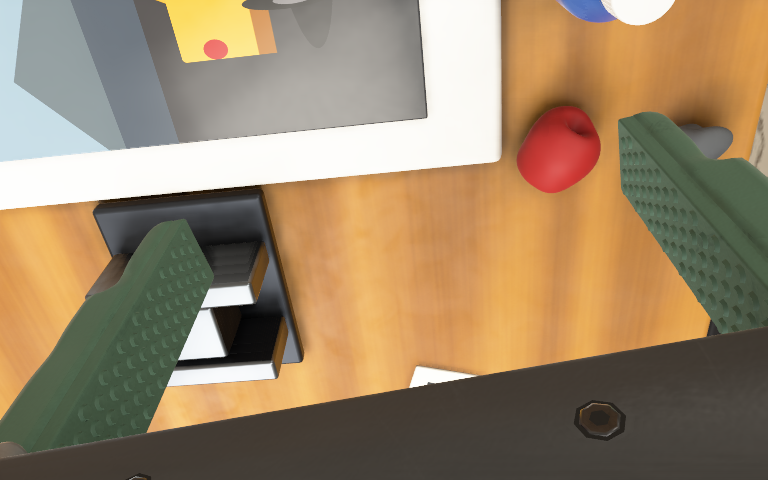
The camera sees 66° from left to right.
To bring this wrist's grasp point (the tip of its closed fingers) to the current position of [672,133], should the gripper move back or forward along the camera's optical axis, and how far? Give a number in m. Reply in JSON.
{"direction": "back", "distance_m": 0.027}

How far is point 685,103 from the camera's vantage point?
399 mm

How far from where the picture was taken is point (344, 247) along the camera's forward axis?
18.34 inches

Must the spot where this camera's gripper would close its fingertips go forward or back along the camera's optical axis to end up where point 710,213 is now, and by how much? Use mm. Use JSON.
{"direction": "back", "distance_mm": 52}

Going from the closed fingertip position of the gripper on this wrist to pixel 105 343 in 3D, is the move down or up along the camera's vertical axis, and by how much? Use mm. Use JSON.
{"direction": "down", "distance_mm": 30}

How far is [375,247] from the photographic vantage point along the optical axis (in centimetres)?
46.6

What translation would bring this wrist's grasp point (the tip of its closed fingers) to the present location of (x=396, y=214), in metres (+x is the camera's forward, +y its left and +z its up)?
(0.297, -0.006, 0.010)

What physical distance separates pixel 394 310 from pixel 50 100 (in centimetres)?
29.7

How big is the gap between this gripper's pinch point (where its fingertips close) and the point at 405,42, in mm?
241

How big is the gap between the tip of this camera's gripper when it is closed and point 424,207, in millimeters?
295

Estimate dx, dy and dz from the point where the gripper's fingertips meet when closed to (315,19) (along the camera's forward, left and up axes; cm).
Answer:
(20.6, 4.6, 12.5)

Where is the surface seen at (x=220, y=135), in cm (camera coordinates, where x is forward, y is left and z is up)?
(40.0, 11.1, 7.1)

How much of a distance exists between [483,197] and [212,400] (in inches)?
12.87

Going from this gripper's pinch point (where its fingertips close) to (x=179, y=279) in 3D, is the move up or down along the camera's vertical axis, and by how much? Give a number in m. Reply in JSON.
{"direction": "down", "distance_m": 0.019}

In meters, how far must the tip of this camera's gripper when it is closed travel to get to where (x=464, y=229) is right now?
0.309

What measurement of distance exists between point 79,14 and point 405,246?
0.270 m

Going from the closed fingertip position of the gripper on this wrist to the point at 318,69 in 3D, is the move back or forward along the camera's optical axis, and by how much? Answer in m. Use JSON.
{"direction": "forward", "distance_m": 0.222}

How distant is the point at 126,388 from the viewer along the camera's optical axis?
11.6cm

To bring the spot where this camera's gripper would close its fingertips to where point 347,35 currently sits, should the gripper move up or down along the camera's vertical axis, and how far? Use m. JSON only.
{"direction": "up", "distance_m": 0.117}

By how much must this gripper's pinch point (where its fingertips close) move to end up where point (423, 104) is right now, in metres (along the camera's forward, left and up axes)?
(0.234, -0.022, 0.080)
